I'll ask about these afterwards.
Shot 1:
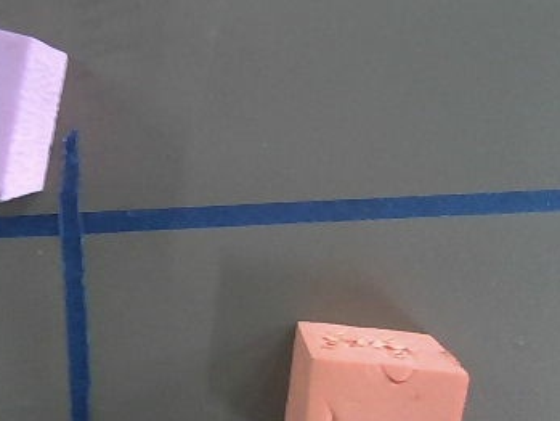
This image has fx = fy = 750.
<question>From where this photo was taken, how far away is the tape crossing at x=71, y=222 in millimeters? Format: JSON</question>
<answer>{"answer_mm": 328}</answer>
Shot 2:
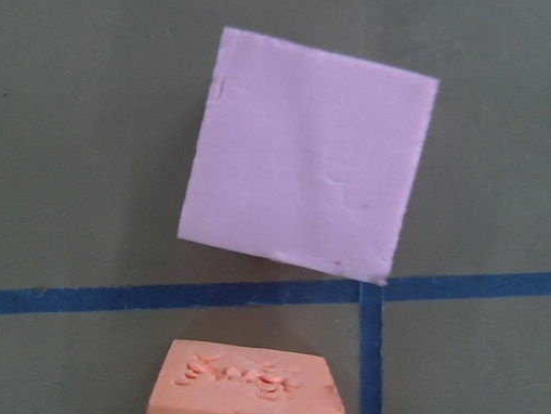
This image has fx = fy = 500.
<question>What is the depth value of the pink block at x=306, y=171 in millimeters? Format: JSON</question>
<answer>{"answer_mm": 142}</answer>
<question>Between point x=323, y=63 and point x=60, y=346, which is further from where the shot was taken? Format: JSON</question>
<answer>{"answer": "point x=60, y=346"}</answer>
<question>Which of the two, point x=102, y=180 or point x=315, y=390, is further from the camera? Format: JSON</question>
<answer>{"answer": "point x=102, y=180"}</answer>
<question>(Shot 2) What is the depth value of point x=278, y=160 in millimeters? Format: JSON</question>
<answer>{"answer_mm": 141}</answer>
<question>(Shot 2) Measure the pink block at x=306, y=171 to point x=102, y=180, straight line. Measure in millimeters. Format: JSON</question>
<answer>{"answer_mm": 93}</answer>
